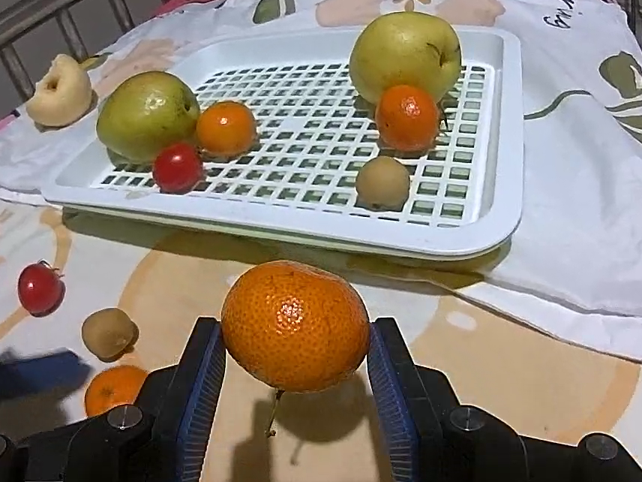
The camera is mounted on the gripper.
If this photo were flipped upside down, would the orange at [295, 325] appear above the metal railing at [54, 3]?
yes
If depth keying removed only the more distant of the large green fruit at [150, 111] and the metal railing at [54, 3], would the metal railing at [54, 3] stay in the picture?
no
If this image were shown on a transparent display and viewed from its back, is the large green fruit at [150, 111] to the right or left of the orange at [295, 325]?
right
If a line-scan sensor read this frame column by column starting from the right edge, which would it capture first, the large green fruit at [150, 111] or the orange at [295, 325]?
the orange
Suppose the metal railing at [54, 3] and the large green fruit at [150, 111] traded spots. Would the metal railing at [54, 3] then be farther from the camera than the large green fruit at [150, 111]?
no
